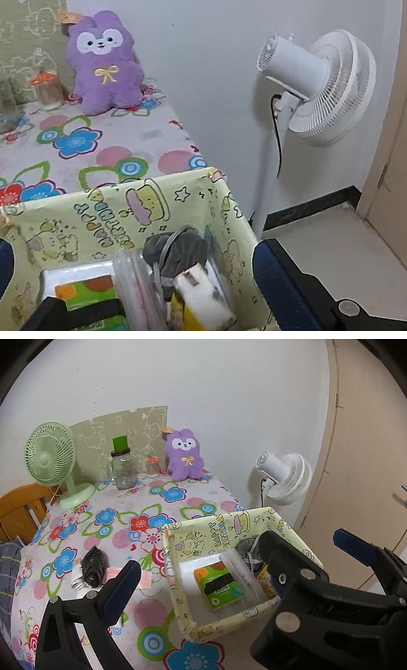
How far does the camera sit from the yellow cartoon-printed storage box located at (135, 208)? Somewhere near 26.0 centimeters.
Can you tell how far the floral-clothed counter located at (33, 173) is from the camera? About 41.9 centimeters.
How far away from the viewer does the surface at (318, 153) sit? Looks like 112.7 centimeters.
Please verify whether the lens is less than 10 centimeters from the surface at (77, 304). No
Okay, how far behind the surface at (51, 262) does the surface at (115, 92) sit? Around 29.1 centimeters deeper.
Camera distance of the surface at (298, 188)? About 120.0 centimeters from the camera.
